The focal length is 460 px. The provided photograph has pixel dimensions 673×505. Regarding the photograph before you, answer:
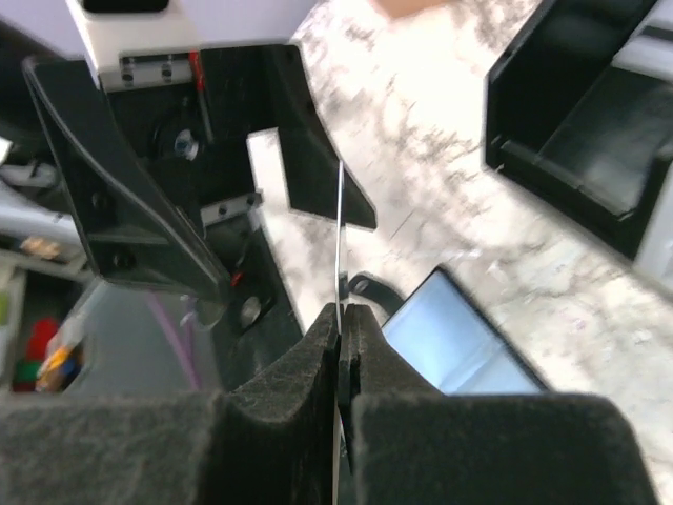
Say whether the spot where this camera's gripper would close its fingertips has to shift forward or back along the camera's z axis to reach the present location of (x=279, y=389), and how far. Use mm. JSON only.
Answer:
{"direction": "back", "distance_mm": 70}

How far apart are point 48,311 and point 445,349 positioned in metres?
2.495

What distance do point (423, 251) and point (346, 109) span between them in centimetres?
21.1

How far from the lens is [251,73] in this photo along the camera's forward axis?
26.4 centimetres

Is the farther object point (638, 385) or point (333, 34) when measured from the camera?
point (333, 34)

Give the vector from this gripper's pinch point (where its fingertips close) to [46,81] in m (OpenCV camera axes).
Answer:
(-0.120, -0.088, 0.041)

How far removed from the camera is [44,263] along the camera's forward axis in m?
2.449

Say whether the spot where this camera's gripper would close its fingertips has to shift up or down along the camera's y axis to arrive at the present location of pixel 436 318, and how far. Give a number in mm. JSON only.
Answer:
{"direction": "down", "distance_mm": 27}

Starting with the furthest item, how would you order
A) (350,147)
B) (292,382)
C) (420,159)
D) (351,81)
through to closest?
(351,81), (350,147), (420,159), (292,382)

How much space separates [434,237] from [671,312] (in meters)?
0.168

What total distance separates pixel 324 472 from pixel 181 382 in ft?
1.741

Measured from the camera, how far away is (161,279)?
0.216 meters

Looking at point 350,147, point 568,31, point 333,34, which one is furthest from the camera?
point 333,34

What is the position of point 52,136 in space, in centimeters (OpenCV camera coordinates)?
(-11.9, -4.9, 19.8)

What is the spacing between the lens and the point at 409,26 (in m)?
0.458

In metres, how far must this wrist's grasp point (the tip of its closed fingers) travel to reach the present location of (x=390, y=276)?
0.231

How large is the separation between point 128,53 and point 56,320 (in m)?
2.464

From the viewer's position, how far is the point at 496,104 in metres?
0.266

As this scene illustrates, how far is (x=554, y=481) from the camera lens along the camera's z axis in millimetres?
29

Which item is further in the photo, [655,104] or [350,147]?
[350,147]

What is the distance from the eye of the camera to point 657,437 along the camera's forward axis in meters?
0.215

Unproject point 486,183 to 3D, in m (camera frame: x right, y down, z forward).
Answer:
(0.113, -0.052, 0.335)

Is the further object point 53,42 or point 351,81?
point 53,42

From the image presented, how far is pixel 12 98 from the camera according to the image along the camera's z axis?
0.839 feet

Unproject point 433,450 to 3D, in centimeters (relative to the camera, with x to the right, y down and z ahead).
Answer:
(0.7, 1.4, 3.1)

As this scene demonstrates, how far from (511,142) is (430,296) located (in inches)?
4.62

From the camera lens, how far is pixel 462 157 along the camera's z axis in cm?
35.9
